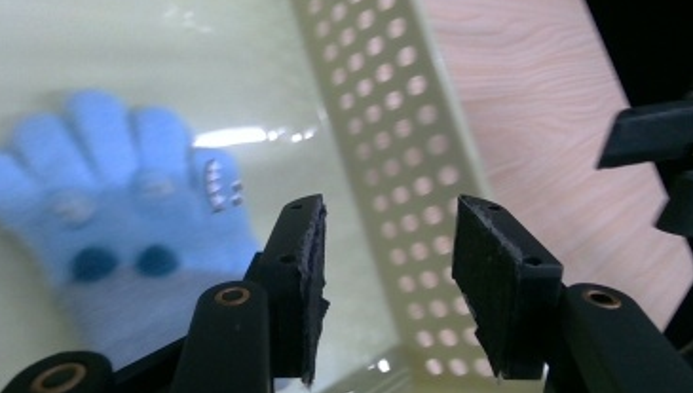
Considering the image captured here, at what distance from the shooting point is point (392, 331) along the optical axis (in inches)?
9.00

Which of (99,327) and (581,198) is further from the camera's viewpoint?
(581,198)

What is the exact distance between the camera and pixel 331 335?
0.21m

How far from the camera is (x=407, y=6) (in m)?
0.19

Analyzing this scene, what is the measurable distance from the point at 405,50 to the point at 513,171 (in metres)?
0.20

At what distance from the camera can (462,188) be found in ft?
0.61

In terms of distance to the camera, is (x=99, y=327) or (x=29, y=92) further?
(x=29, y=92)

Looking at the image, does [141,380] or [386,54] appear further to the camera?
[386,54]

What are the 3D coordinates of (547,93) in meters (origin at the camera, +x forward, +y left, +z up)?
(0.431, -0.213, 0.108)

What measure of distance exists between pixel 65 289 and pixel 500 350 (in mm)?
132

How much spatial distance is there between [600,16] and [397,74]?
2.120ft

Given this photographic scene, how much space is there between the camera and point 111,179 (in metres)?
0.15

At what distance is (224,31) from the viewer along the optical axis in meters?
0.23

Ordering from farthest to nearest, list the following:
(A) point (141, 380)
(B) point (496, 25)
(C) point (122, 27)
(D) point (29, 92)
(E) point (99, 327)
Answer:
1. (B) point (496, 25)
2. (C) point (122, 27)
3. (D) point (29, 92)
4. (E) point (99, 327)
5. (A) point (141, 380)

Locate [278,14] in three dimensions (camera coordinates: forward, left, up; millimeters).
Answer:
(249, 41, 109)

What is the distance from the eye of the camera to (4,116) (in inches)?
6.30

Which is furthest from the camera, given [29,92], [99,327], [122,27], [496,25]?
[496,25]

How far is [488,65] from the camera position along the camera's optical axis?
37.7 centimetres

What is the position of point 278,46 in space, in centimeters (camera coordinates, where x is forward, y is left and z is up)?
(24.2, 3.9, 8.7)

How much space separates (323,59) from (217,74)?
0.06 meters

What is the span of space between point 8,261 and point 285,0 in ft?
0.65

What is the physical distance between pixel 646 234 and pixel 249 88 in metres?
0.49

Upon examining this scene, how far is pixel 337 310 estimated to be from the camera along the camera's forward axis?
216 millimetres
